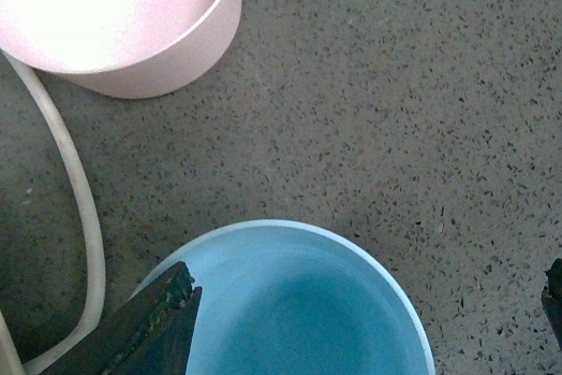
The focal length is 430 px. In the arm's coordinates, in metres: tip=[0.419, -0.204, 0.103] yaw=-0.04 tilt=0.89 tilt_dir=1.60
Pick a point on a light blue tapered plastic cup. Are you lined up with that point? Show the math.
Light blue tapered plastic cup: pixel (309, 340)
Where the gripper would land if lowered vertically: (359, 276)
Error right in the image ~ -0.019 m
Error up in the image ~ -0.016 m
Image right, in the arm's axes = (cos(yaw), sin(yaw)) = (cos(-0.04), sin(-0.04)) = (0.999, -0.040)
Image up, in the arm's axes = (-sin(yaw), cos(yaw)) = (0.040, 0.999)
Move = error right * image right + error up * image up = -0.019 * (0.999, -0.040) + (-0.016) * (0.040, 0.999) = (-0.020, -0.015) m
Goal = tip + move = (0.419, -0.204) + (-0.020, -0.015) = (0.399, -0.219) m
Distance to move = sqrt((-0.020)**2 + (-0.015)**2) = 0.025 m
Lined up (within 0.02 m)? 0.025 >= 0.02, so no
